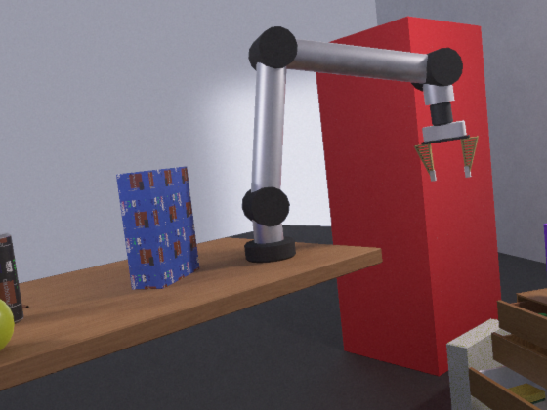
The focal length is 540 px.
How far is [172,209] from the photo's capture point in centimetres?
95.9

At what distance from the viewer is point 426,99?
3.806 ft

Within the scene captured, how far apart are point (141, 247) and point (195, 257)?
0.479 ft

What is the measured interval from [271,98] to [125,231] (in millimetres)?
375

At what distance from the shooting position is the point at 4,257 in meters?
0.77

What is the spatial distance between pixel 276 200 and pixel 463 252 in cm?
141.0

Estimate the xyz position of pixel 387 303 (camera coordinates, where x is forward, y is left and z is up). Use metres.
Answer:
(2.222, -0.468, -0.404)

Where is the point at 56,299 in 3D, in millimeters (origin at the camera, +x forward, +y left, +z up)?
(916, 376, -163)

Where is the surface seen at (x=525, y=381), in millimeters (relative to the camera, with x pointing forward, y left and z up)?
(1556, -722, -504)

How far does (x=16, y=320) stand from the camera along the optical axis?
2.547ft

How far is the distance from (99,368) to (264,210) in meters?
1.89

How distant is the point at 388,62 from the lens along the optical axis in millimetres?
1097

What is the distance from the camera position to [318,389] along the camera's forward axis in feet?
6.84

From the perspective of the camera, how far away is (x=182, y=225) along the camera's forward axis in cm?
98.9

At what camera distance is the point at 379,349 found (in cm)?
228.9

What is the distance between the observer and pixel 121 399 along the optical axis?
7.116ft
